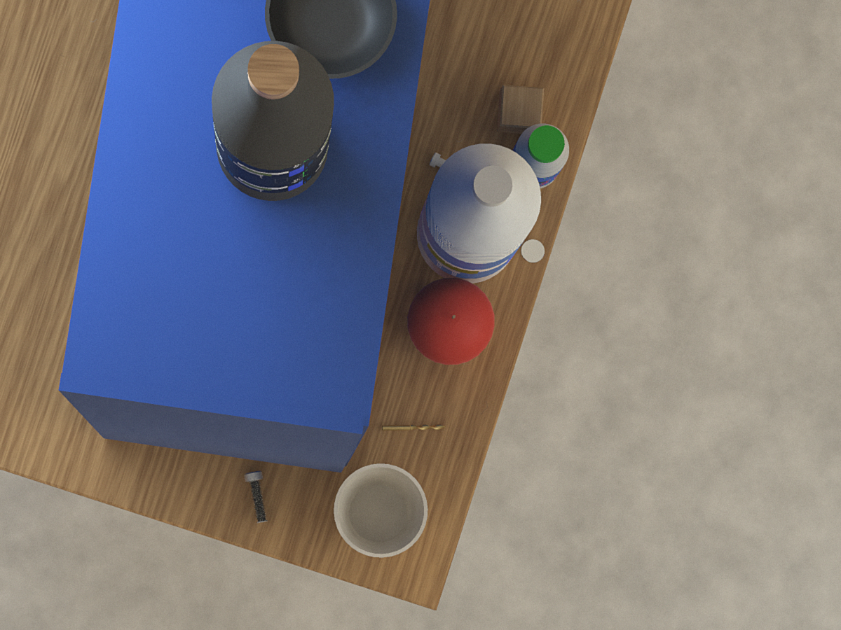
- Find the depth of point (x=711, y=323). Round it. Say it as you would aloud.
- three hundred fifty-nine centimetres
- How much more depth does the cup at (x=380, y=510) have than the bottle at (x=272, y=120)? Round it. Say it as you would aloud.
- seventy-nine centimetres
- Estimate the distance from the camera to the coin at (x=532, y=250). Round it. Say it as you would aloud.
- two hundred seventy-two centimetres
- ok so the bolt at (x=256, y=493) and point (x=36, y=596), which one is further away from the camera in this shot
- point (x=36, y=596)
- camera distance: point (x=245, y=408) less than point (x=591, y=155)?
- yes
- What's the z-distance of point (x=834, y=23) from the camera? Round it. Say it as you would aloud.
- three hundred sixty-four centimetres
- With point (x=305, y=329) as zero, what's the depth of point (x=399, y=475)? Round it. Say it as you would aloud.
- fifty-two centimetres
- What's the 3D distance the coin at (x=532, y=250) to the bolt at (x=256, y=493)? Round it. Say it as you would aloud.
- thirty-two centimetres
